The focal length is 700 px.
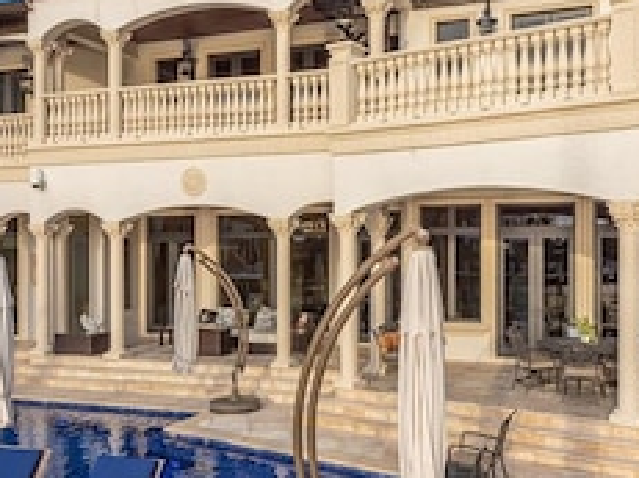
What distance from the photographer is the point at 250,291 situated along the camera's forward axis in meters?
18.2

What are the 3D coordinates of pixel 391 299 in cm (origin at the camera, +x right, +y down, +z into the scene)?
(171, 141, 1599)

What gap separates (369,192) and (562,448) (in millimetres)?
5218

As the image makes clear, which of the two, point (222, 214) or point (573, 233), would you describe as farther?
point (222, 214)

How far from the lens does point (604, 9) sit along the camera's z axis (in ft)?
31.5

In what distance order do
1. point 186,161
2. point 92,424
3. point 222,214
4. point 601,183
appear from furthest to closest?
point 222,214
point 186,161
point 92,424
point 601,183

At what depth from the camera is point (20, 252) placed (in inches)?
747

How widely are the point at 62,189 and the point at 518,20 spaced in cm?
1063

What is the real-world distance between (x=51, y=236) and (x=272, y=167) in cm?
648

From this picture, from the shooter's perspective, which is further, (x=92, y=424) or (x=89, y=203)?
(x=89, y=203)

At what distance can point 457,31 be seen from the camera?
14.6m

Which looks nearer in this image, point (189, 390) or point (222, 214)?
point (189, 390)

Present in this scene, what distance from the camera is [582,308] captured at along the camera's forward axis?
13.6m

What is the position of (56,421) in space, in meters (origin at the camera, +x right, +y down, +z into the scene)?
(-4.72, 3.32, 12.99)

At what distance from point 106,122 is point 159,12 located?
2701mm

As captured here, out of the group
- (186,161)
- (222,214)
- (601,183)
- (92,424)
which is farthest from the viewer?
(222,214)

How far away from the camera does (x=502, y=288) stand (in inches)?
579

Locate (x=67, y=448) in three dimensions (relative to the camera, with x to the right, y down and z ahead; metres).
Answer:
(-3.95, 3.34, 11.33)

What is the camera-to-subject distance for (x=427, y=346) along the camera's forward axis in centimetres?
593

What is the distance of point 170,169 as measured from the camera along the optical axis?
15.2m

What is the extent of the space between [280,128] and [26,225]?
8647mm

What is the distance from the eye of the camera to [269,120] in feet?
47.1

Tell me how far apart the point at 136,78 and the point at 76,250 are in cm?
490
